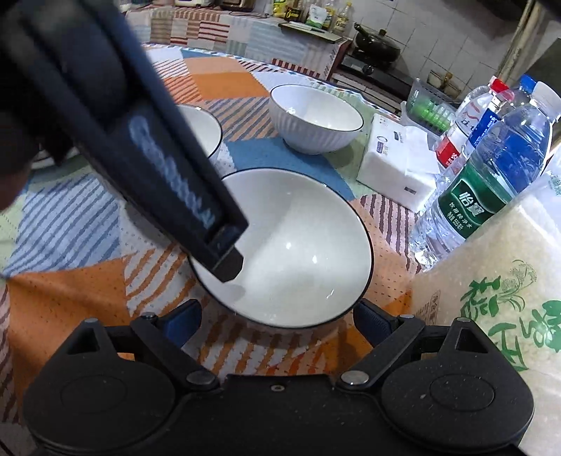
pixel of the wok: 377,49
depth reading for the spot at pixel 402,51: 108.5 cm
